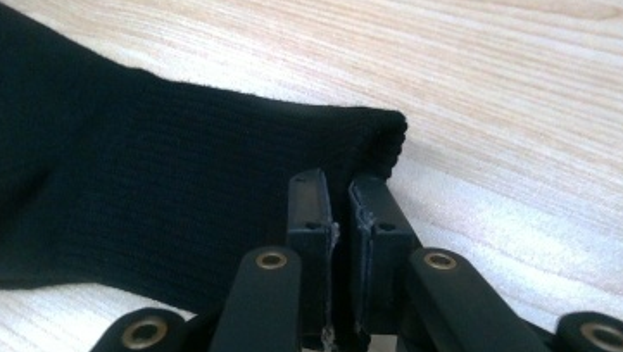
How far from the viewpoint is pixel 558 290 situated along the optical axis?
0.374 ft

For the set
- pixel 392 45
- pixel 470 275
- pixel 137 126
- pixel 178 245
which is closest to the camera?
pixel 470 275

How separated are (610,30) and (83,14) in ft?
0.74

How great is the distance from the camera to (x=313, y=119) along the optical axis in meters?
0.11

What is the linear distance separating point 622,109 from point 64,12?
23.7 centimetres

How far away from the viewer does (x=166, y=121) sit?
121 mm

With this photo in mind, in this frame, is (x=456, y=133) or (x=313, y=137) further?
(x=456, y=133)

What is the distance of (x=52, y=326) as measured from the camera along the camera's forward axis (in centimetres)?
11.6

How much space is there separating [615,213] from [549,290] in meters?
0.04

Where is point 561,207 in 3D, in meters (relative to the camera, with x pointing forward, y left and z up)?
(0.124, -0.081, -0.010)

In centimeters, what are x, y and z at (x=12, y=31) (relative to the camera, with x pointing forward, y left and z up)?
(16.5, 13.5, 6.5)

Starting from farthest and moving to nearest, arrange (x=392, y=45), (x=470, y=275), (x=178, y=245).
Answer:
(x=392, y=45), (x=178, y=245), (x=470, y=275)

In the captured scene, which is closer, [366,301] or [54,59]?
[366,301]

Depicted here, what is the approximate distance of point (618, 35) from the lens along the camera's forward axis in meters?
0.15

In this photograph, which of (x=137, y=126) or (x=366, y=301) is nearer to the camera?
(x=366, y=301)

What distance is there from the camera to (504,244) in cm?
12.0

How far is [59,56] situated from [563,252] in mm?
206

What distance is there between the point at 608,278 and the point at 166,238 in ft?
0.42

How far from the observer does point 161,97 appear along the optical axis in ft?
0.42

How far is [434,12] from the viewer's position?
161 millimetres

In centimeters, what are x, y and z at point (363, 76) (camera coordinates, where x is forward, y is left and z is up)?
(14.9, -2.0, 3.9)

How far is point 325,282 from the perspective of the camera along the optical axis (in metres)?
0.08

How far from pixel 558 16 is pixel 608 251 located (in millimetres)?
97
